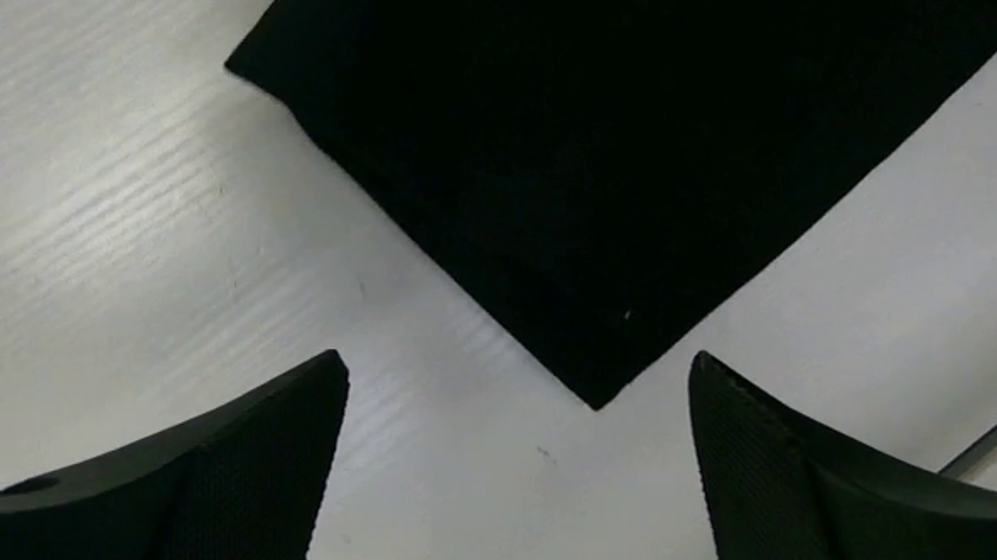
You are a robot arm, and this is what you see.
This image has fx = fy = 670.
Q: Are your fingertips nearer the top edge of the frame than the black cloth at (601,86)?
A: no
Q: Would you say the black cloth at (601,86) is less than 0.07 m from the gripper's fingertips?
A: no
